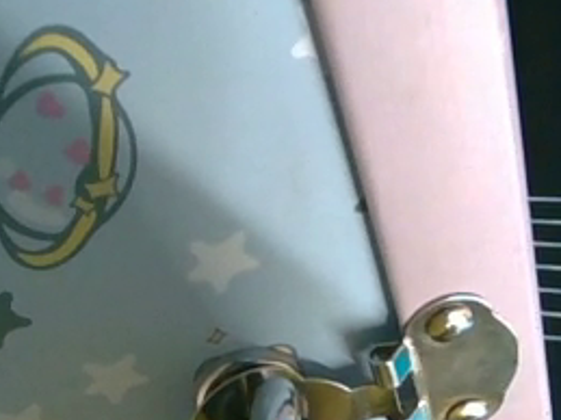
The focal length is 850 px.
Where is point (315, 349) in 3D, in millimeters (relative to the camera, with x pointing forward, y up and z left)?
(83, -14, -3)

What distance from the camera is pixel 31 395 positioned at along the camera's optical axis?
8.2cm

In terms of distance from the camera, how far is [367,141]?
0.071 meters

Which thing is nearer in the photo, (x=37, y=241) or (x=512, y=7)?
(x=37, y=241)

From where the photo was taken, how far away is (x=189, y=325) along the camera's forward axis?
8.0cm

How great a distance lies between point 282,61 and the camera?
66 millimetres

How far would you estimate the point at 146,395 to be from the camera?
84 millimetres

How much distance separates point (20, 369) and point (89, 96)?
0.029 m

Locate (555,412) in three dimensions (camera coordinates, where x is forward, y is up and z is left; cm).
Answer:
(63.6, -15.4, -20.8)

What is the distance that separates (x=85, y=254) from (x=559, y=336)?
627mm

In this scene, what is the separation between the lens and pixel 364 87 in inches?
2.66

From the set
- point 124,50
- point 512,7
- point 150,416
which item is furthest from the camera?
point 512,7

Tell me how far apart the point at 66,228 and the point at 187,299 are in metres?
0.013

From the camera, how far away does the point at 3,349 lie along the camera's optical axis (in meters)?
0.078

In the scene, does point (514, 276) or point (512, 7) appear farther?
point (512, 7)

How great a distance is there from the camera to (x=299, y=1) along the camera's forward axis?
0.064m

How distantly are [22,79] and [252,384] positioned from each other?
3.6cm

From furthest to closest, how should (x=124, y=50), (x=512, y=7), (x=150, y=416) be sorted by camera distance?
(x=512, y=7), (x=150, y=416), (x=124, y=50)

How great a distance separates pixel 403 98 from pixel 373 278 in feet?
0.063

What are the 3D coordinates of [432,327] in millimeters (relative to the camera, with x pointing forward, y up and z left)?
(83, -12, -15)

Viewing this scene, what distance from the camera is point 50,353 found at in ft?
0.259

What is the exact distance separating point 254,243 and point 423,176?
0.63 inches
